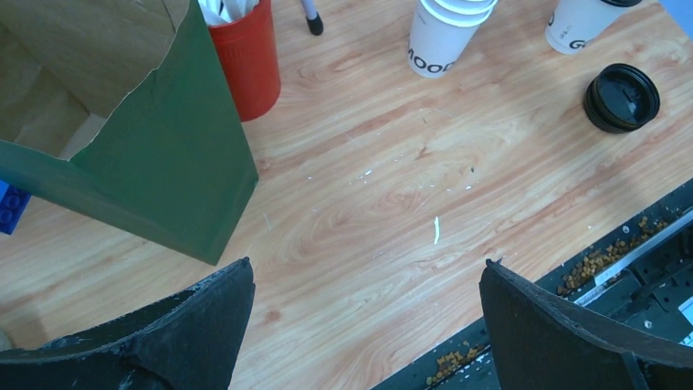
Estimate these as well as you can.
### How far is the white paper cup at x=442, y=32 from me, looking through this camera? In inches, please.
17.4 inches or so.

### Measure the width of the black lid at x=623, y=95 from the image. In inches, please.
The black lid at x=623, y=95: about 3.8 inches.

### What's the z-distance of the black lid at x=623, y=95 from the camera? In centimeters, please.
Roughly 53.2 centimeters from the viewpoint.

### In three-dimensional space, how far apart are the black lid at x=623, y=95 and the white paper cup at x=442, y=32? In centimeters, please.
About 28.2 centimeters.

